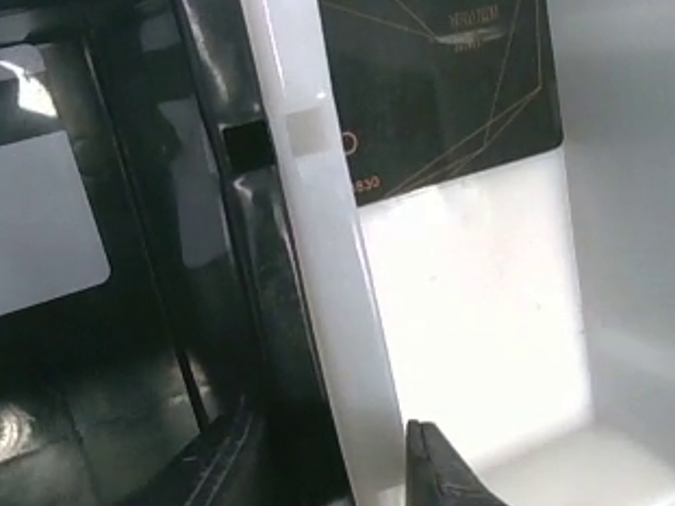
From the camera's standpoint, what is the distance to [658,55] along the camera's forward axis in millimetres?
210

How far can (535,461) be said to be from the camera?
258 mm

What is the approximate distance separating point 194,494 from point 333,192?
59mm

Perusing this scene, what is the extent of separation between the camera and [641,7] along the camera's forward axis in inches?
8.29

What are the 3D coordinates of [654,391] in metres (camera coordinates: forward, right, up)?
(0.246, 0.093, -0.041)

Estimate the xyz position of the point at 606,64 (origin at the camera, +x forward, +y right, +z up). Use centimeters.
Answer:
(22.6, 7.0, 4.9)

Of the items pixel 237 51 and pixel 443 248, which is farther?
pixel 443 248

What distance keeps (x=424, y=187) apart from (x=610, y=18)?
0.06m

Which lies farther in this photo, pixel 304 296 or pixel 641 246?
pixel 641 246

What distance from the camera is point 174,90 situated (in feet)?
0.48

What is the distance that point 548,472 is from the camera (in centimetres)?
25.0

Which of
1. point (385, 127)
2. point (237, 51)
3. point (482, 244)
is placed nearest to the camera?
point (237, 51)

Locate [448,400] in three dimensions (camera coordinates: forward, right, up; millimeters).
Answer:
(251, 33, -44)

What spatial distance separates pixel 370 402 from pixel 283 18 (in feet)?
0.21

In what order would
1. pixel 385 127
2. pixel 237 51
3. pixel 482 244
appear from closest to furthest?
pixel 237 51 → pixel 385 127 → pixel 482 244

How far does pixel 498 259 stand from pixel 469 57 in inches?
2.30

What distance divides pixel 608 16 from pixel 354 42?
65mm

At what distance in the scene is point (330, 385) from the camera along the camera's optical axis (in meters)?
0.14

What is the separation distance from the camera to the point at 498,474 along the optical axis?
0.25 meters

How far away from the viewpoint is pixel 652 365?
0.24 meters

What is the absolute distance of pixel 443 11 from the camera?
228mm
